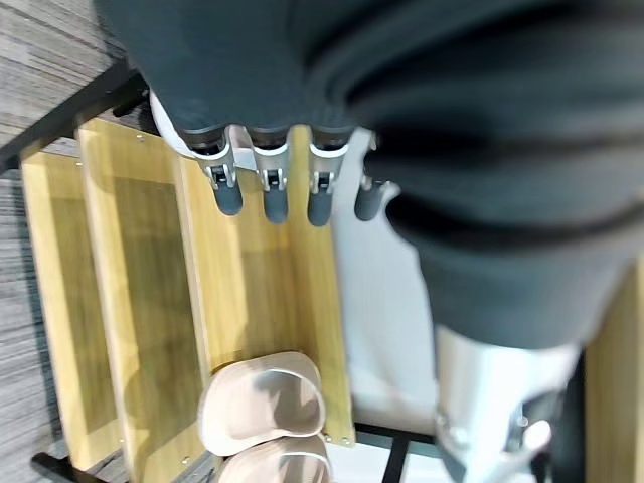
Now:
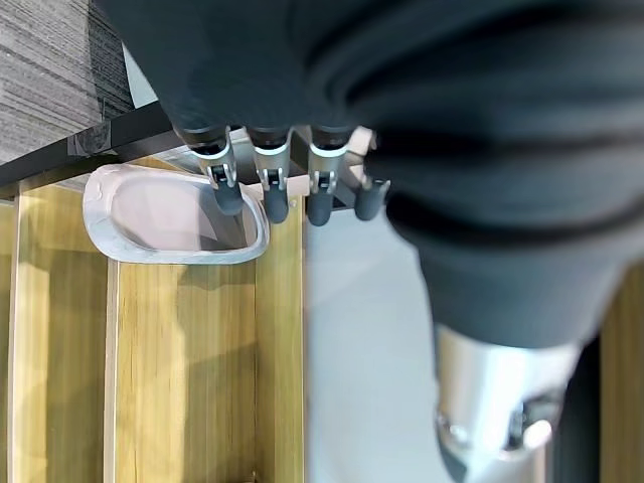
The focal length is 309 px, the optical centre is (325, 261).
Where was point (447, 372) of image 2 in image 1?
on the gripper
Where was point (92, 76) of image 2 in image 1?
[100, 33]
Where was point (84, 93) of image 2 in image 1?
[96, 50]
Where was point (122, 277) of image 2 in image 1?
[186, 172]
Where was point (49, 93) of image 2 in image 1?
[67, 53]
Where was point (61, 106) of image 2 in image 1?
[80, 65]
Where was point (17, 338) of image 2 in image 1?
[100, 247]
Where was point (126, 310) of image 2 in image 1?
[191, 200]
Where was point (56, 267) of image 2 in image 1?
[118, 191]
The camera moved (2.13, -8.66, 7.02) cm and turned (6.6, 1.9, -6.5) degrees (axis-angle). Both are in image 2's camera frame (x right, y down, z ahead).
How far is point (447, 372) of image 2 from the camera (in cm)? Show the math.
Match in image 1: it moves with the camera, so can't triangulate
Estimated depth ≈ 6.8 cm
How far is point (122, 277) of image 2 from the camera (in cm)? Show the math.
Match in image 1: (186, 172)
Lens distortion: small
Without the rotation = (186, 172) rotated by (-6.6, -1.9, 6.5) degrees = (187, 193)
Parallax in y = 193 - 277 = -84 px
Pixels from centre = 193 - 261 = -68 px
Depth = (focal length · move down - pixels from centre · move ahead) / parallax = (309 · (-8.66) - (-68) · 7.02) / (-84) = (-2675.94 - (-477.36)) / (-84) = -2198.58 / (-84) = 26.2 cm
